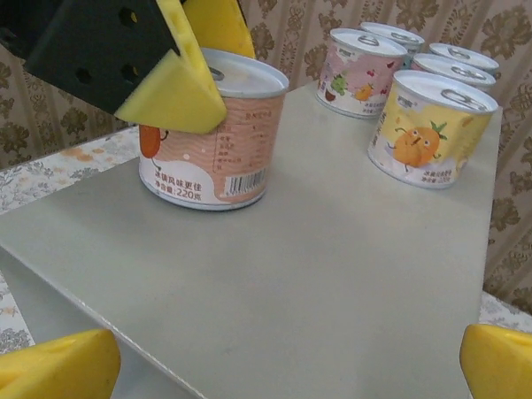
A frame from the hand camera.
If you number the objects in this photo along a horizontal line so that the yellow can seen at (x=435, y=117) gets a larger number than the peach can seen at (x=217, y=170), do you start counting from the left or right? Left.
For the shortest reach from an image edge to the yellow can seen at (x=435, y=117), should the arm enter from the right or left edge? Right.
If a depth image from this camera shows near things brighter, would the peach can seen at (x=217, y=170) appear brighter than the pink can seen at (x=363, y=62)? Yes.
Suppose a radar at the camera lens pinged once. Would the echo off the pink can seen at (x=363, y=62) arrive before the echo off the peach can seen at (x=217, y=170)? No.
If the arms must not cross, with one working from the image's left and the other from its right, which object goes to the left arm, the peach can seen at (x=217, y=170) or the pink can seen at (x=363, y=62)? The peach can.
